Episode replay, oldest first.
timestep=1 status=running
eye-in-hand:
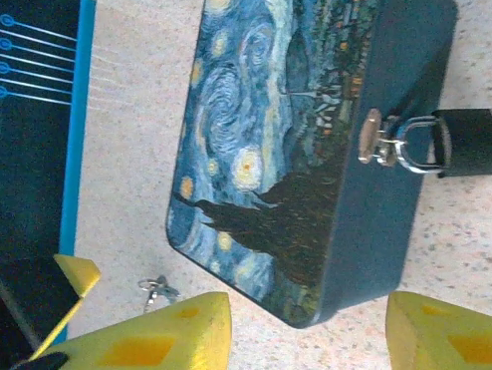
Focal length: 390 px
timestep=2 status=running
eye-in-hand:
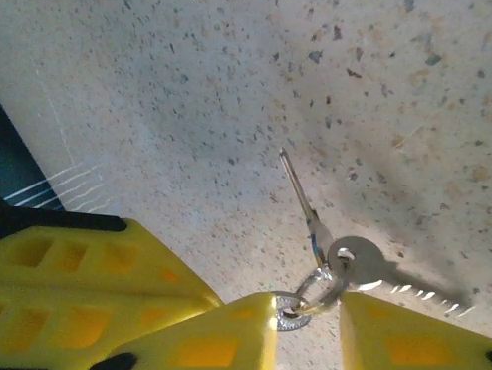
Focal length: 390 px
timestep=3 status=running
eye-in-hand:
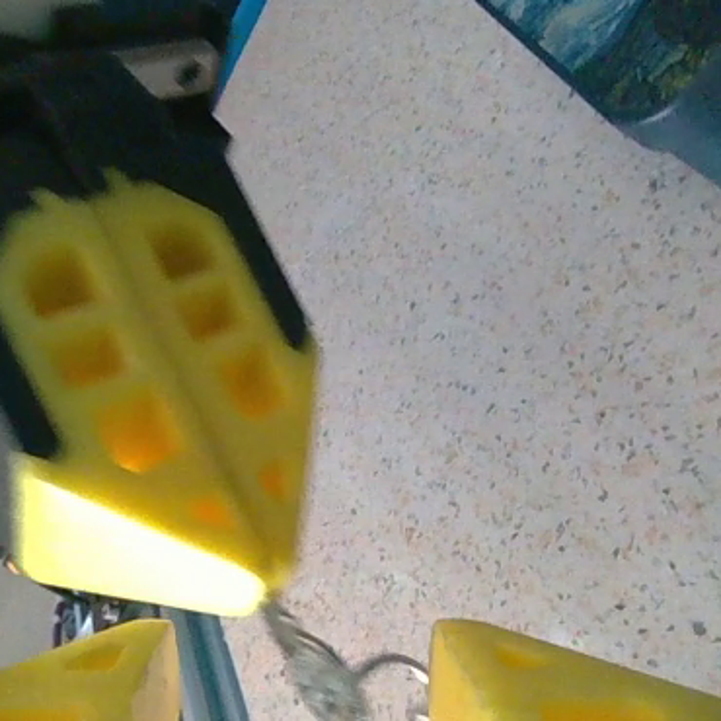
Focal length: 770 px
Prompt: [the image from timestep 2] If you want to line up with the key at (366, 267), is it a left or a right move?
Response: right

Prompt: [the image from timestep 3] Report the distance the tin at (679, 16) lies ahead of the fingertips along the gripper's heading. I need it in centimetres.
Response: 11.0 centimetres

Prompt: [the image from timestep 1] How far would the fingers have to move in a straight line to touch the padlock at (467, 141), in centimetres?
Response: 11.8 centimetres

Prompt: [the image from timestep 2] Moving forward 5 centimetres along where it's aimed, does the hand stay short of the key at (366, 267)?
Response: no

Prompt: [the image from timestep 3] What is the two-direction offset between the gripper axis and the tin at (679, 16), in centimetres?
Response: right by 8.1 centimetres, up by 6.9 centimetres

